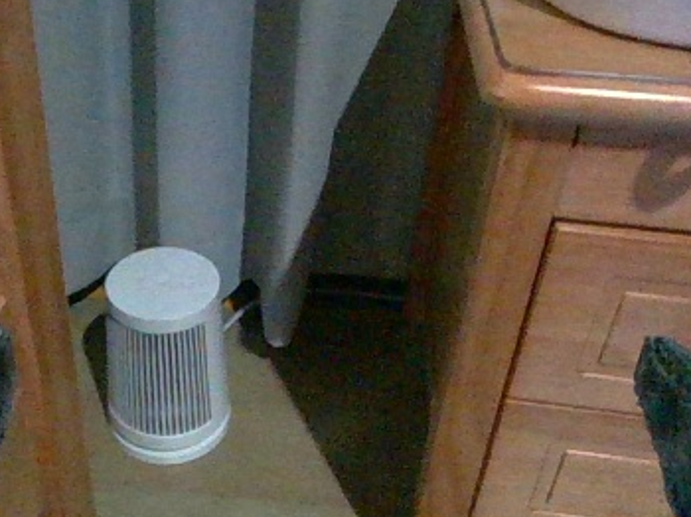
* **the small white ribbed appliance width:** 4.5 inches
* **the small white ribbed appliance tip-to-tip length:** 8.9 inches
